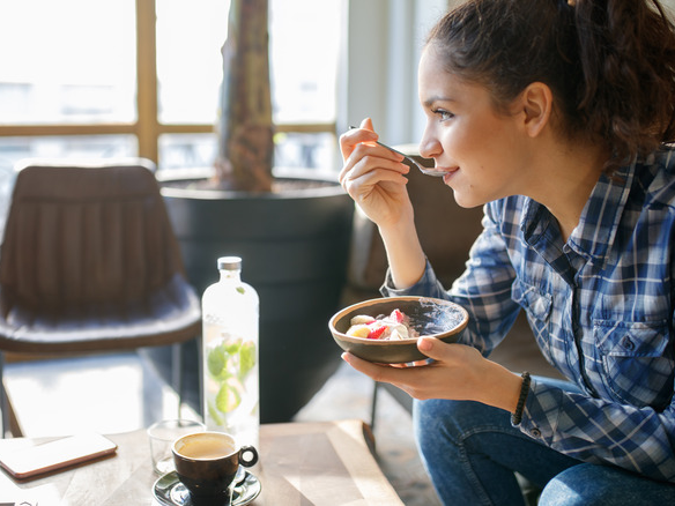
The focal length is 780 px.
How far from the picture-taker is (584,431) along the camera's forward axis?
3.44ft

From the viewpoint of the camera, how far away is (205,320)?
1.39 metres

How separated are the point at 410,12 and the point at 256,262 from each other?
54.9 inches

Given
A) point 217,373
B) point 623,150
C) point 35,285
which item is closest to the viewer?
point 623,150

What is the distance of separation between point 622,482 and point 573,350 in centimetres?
24

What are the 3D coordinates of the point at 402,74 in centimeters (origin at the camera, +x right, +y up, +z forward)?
(26, 71, 315)

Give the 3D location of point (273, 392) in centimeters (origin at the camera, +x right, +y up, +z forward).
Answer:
(-19, -41, 232)

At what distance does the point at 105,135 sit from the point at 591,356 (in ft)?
7.56

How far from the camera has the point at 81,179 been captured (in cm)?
226

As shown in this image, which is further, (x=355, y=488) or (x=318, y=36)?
(x=318, y=36)

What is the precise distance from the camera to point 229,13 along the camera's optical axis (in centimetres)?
235

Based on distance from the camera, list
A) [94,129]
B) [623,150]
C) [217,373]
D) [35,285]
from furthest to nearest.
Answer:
[94,129] > [35,285] > [217,373] > [623,150]

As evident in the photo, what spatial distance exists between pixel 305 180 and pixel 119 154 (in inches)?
33.7

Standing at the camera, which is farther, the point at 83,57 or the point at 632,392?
the point at 83,57

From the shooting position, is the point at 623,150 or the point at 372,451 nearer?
the point at 623,150

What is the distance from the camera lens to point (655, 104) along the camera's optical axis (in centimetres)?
107

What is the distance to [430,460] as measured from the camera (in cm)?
142

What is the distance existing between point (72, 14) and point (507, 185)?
233 cm

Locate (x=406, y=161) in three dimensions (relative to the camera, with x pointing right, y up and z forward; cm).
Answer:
(20, 27, 233)

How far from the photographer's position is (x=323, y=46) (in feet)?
10.9

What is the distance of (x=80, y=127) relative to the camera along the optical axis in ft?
9.64

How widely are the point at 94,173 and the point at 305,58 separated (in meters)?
1.31

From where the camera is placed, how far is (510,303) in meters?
1.43
